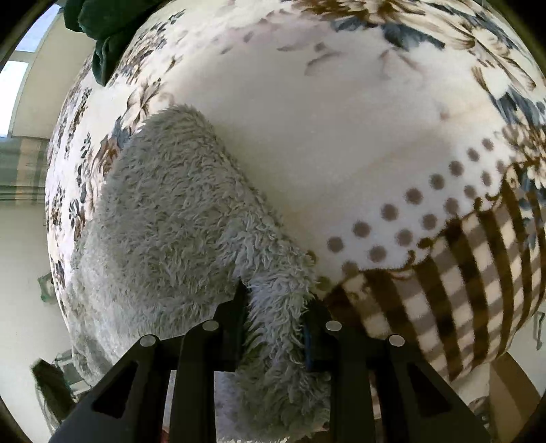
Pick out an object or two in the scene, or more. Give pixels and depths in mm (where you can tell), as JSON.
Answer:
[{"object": "fluffy grey pants", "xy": [177, 218], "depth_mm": 113}, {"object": "flower-and-check patterned blanket", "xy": [341, 136]}]

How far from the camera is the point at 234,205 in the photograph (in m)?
0.105

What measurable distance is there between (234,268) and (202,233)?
2.6cm

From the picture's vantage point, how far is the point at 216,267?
4.24 inches

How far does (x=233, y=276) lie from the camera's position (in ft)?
0.343

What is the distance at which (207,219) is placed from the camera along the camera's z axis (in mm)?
108

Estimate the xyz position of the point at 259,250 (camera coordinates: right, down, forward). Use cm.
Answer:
(-0.6, 1.0, 9.9)

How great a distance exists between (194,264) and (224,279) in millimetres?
20

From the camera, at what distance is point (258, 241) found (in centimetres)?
10.0

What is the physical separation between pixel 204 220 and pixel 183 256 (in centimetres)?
2.5

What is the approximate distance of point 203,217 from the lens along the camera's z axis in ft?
0.354

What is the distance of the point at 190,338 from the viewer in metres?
0.061

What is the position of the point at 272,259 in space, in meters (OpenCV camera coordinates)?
(0.000, 0.014, 0.098)

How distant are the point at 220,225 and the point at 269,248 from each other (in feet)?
0.095

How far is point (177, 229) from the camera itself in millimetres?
112
